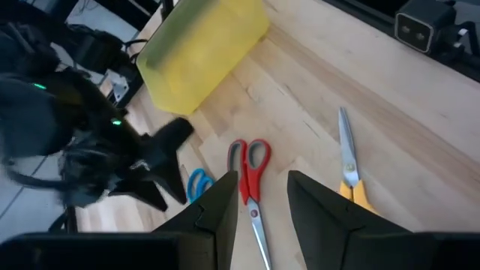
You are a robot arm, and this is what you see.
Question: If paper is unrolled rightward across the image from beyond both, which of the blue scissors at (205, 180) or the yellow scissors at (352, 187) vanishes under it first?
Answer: The blue scissors.

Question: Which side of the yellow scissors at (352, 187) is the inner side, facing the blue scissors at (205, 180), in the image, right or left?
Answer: Left.

